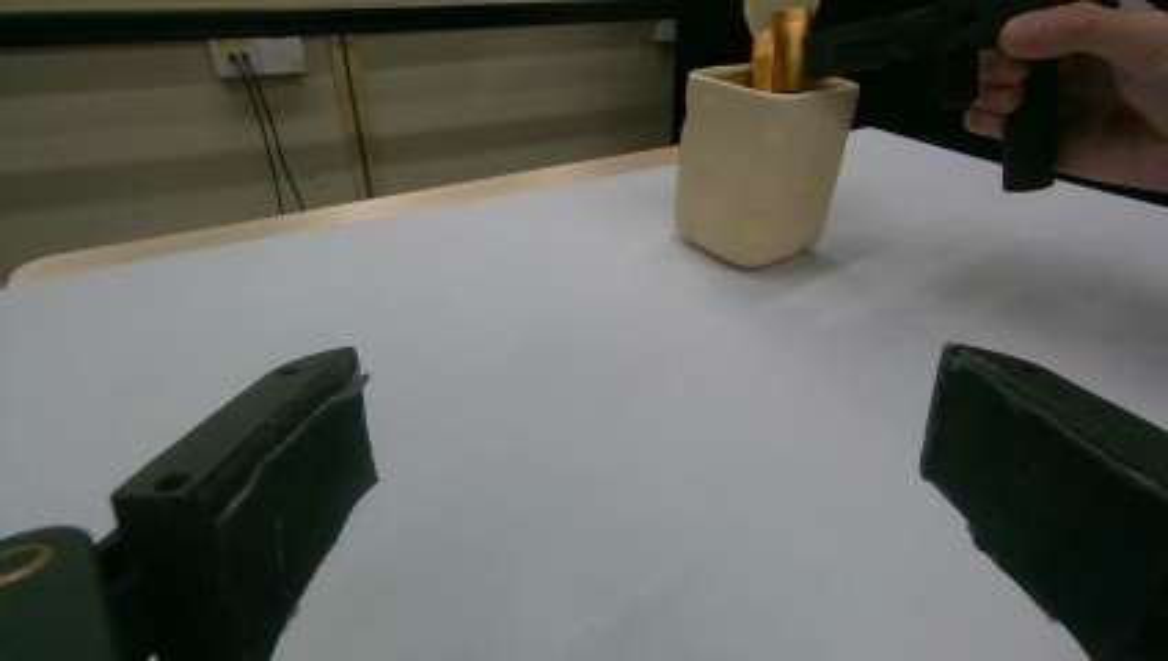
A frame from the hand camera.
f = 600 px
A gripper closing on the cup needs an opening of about ninety-nine millimetres.
